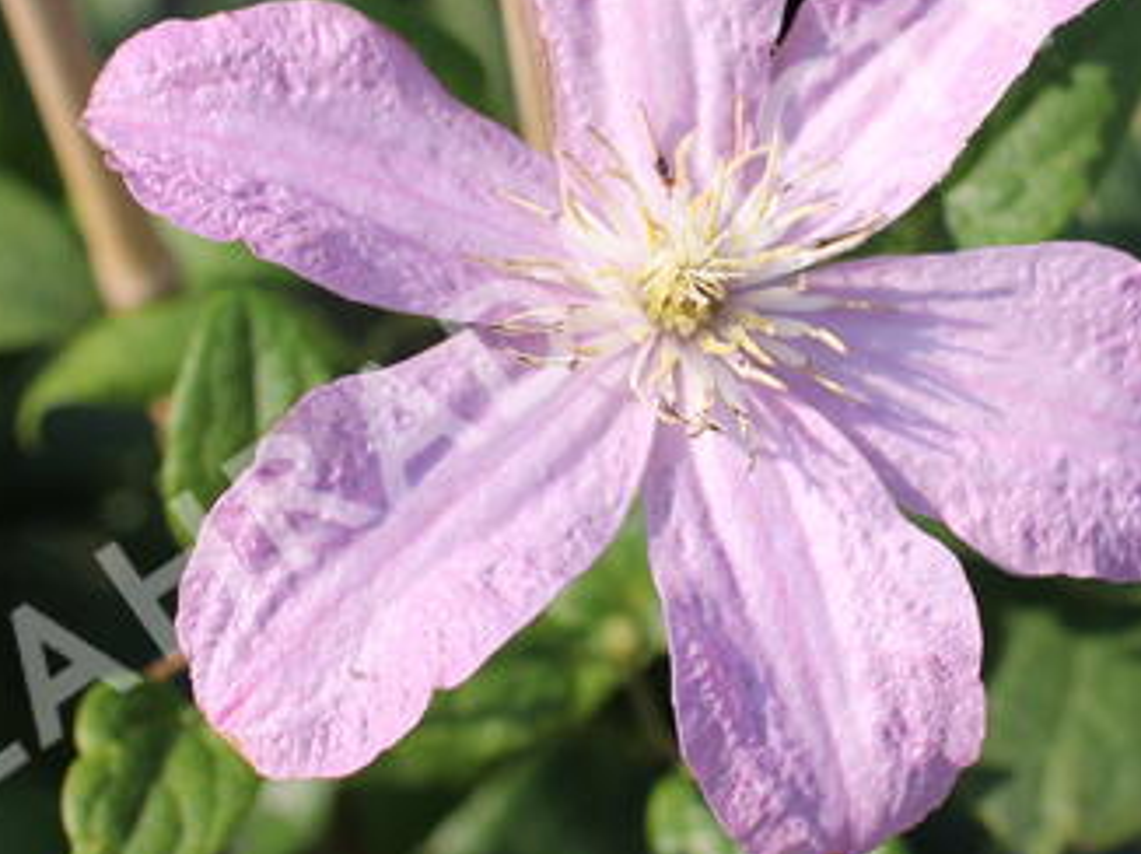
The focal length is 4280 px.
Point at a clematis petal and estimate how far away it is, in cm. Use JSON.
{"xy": [327, 155], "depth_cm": 39.9}
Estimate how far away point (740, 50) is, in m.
0.414
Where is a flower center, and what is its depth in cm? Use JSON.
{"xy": [684, 281], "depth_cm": 41.1}
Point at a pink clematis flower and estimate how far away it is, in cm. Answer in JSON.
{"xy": [687, 306], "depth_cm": 41.2}
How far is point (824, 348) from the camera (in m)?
0.419
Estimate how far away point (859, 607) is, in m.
0.401
